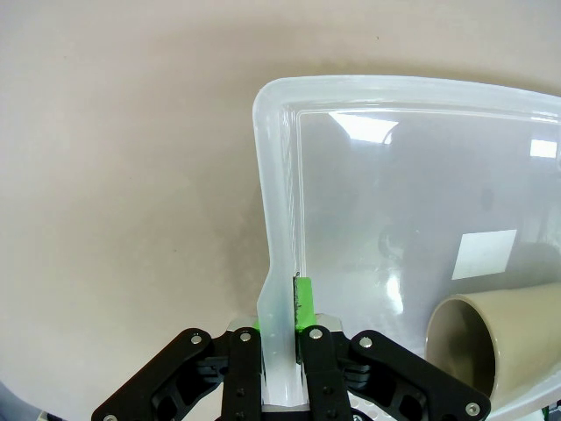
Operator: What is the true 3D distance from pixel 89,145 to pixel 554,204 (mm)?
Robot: 318 millimetres
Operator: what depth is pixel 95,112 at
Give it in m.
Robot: 0.160 metres
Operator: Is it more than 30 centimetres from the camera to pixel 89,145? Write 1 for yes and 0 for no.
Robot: 0
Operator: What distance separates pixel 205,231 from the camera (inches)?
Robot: 7.4 inches
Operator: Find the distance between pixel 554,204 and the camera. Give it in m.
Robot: 0.168 metres
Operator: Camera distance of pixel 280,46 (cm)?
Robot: 14.6 centimetres
